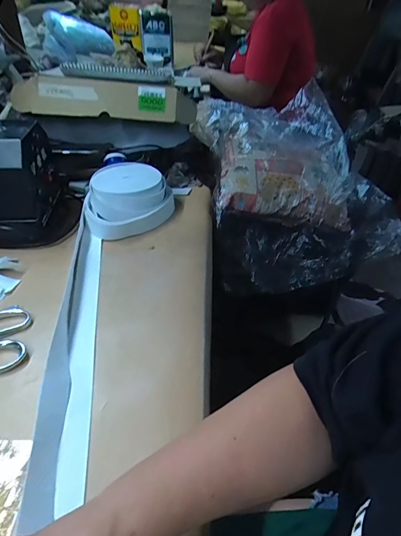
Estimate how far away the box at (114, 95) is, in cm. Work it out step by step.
Edges: (10, 92), (196, 107)
Physical span ≈ 35.4 cm
Span in pixels = √((196 − 10)² + (107 − 92)²) = 187 px
Focal length ≈ 360 px
Distance = focal length × physical span / span in pixels = 360 × 35.4 / 187 = 68.1 cm
